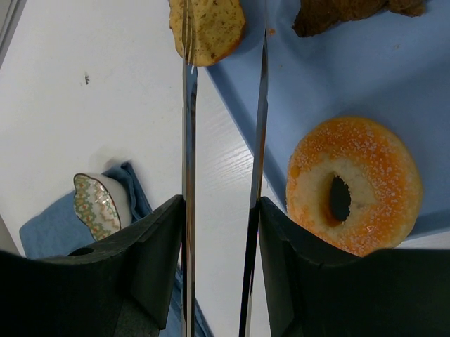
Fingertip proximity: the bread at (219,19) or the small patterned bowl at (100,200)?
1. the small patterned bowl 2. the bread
2
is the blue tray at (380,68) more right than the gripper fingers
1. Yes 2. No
1
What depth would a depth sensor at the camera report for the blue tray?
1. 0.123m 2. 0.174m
2
